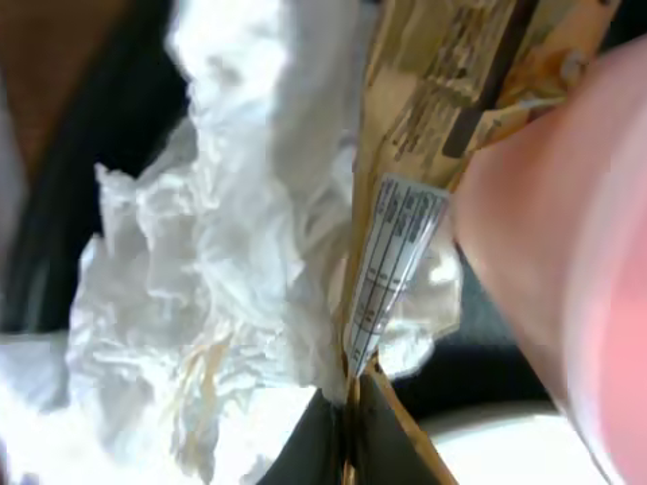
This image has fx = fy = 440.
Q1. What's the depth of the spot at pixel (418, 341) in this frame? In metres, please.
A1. Approx. 0.125 metres

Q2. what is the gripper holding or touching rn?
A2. looks like a brown wrapper with a printed label

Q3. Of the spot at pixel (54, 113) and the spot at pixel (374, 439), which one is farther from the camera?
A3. The spot at pixel (54, 113)

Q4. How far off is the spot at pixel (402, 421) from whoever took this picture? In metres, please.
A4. Approx. 0.072 metres

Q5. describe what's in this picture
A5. A close-up of dark gripper tips at a brown wrapper with a white printed label, with crumpled white paper or tissue on the left, a smooth pink object on the right and something white at the bottom right.

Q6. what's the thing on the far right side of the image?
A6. a smooth pink rounded object, maybe a cup

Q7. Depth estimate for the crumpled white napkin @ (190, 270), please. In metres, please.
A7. Approx. 0.119 metres

